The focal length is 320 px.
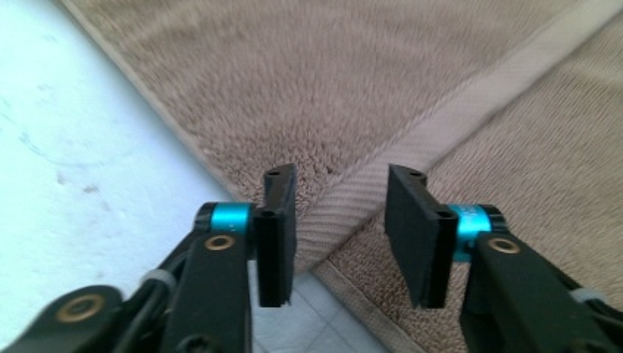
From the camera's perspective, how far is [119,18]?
0.548ft

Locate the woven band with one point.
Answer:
(410,138)

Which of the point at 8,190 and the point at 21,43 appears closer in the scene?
the point at 8,190

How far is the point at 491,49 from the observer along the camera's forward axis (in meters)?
0.167

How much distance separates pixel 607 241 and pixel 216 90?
0.547 feet

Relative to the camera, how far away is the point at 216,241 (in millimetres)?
69

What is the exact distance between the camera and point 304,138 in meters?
0.124

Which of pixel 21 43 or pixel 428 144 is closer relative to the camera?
pixel 428 144

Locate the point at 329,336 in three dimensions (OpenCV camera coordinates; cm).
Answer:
(0.6, 5.2, 10.3)

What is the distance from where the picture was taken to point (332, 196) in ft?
0.348

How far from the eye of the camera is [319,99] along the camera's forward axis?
0.459 feet

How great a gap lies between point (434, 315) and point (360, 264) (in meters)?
0.026

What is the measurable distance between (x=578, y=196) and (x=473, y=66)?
76mm

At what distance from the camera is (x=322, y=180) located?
111 mm

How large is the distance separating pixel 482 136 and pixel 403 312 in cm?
8.6

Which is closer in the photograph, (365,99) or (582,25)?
(365,99)

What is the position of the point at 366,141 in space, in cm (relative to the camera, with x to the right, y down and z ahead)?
(2.1, -1.3, 12.4)

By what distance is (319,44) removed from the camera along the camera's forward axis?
0.537 ft
